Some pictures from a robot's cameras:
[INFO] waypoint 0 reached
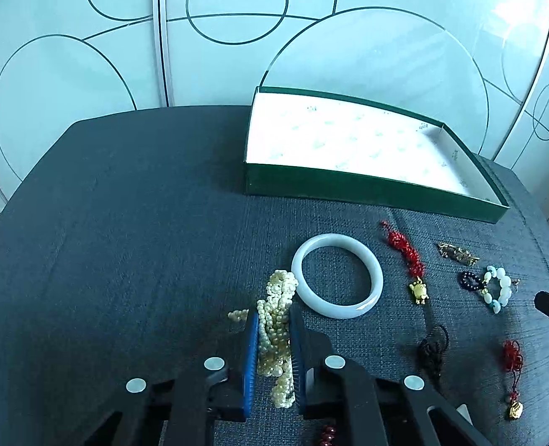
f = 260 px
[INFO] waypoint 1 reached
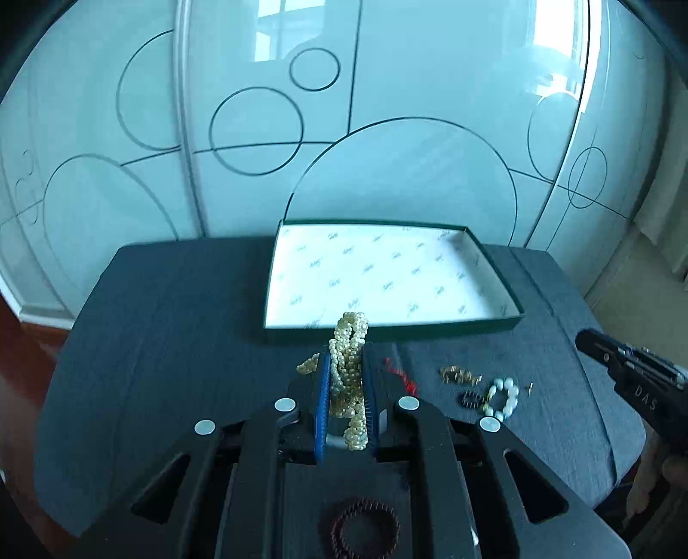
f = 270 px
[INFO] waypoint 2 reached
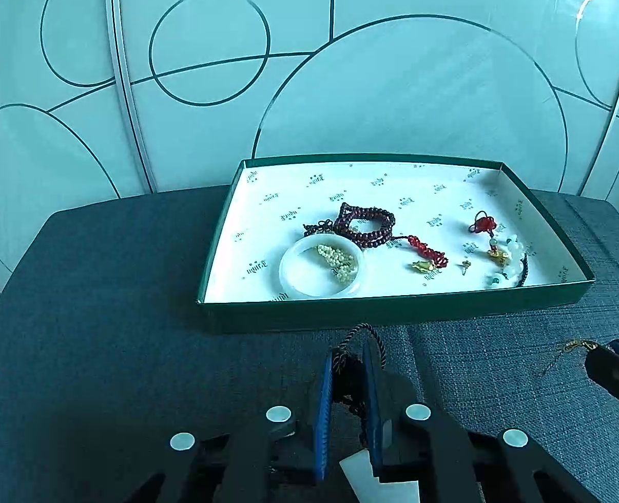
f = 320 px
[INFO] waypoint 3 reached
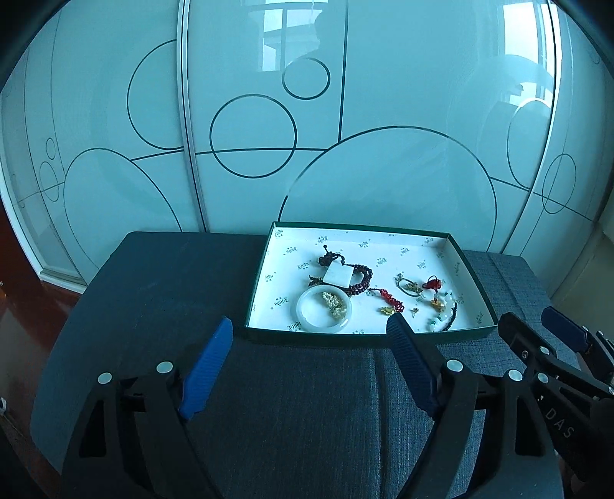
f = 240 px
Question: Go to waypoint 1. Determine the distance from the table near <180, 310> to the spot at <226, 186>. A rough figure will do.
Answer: 222 mm.

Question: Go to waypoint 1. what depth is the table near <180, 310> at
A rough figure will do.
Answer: 298 mm.

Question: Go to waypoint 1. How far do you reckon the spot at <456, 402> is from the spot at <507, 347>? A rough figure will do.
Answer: 119 mm.

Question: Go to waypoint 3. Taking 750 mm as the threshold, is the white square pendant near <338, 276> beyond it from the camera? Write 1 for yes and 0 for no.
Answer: 0

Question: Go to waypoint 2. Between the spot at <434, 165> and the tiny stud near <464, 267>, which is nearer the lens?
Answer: The tiny stud near <464, 267>.

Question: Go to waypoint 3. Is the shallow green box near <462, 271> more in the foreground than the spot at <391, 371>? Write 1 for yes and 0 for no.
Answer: 0

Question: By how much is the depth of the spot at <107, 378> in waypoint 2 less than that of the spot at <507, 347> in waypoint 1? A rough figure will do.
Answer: 106 mm.

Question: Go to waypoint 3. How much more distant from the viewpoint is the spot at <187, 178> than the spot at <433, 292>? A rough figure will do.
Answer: 67 mm.

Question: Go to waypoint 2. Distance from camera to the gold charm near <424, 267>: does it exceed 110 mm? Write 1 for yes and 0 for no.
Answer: 1

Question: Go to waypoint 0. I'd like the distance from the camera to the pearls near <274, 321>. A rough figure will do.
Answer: 113 mm.

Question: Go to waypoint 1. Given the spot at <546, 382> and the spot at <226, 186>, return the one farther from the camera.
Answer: The spot at <226, 186>.

